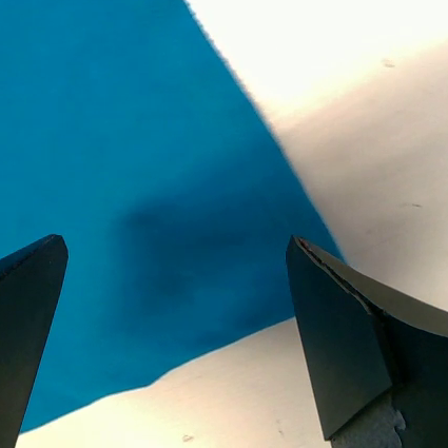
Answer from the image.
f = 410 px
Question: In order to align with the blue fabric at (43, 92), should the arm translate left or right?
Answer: left

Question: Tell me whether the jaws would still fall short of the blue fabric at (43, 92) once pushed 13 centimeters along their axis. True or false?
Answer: false

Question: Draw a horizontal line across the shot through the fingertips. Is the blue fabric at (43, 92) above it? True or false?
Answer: true

